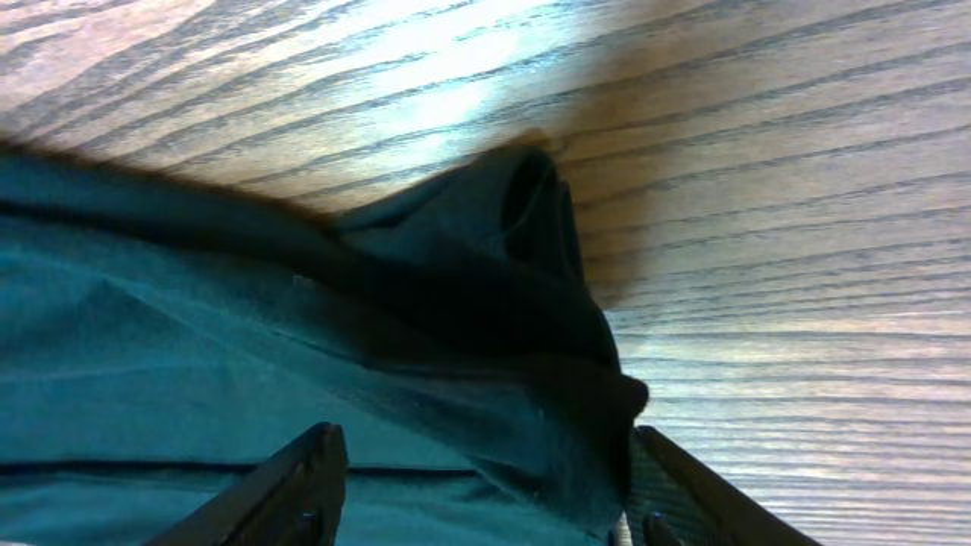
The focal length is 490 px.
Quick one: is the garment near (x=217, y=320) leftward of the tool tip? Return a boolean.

true

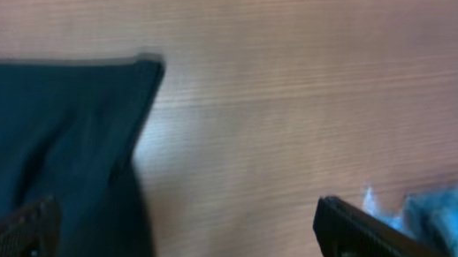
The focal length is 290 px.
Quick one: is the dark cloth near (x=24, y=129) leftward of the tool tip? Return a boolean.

true

